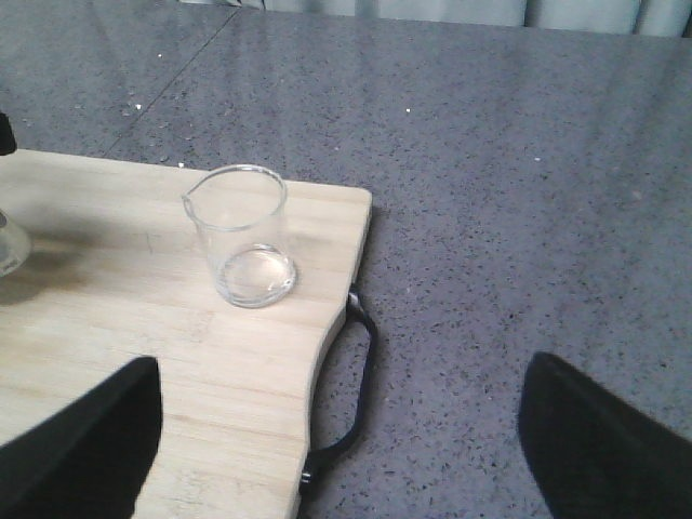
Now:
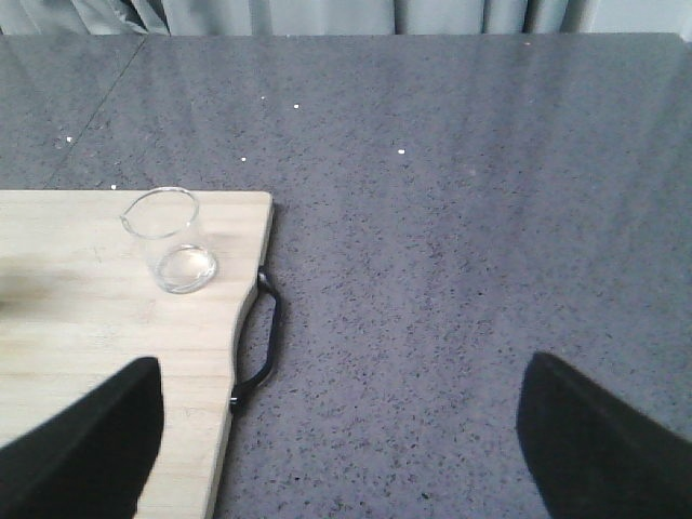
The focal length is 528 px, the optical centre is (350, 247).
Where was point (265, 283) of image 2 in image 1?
[357, 308]
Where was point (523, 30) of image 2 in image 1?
[684, 35]
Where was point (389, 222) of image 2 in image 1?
[524, 246]
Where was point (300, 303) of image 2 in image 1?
[401, 341]
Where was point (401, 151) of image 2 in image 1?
[537, 159]
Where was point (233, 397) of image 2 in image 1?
[305, 472]
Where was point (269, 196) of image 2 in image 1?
[369, 195]
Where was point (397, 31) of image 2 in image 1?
[526, 24]
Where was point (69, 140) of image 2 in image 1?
[139, 107]
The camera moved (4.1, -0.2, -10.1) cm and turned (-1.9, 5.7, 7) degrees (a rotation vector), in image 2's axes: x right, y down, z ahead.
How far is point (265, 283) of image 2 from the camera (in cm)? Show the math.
Match in image 1: (357, 308)
Lens distortion: small
Without the rotation = (357, 308) rotated by (1.9, -5.7, -7) degrees = (311, 292)
Parallax in x = 311 − 265 = 46 px
Pixels from centre = 311 − 350 = -39 px
Depth = (focal length × move right − pixels from centre × move ahead) / parallax = (528 × 4.1 − (-39) × (-10.1)) / 46 = (2164.8 − 393.9) / 46 = 1770.9 / 46 = 38.5 cm
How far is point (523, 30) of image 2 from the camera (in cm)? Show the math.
Match in image 1: (684, 35)
Lens distortion: small
Without the rotation = (684, 35) rotated by (1.9, -5.7, -7) degrees = (591, -8)
Parallax in x = 591 − 523 = 68 px
Pixels from centre = 591 − 350 = 241 px
Depth = (focal length × move right − pixels from centre × move ahead) / parallax = (528 × 4.1 − 241 × (-10.1)) / 68 = (2164.8 − (-2434.1)) / 68 = 4598.9 / 68 = 67.6 cm
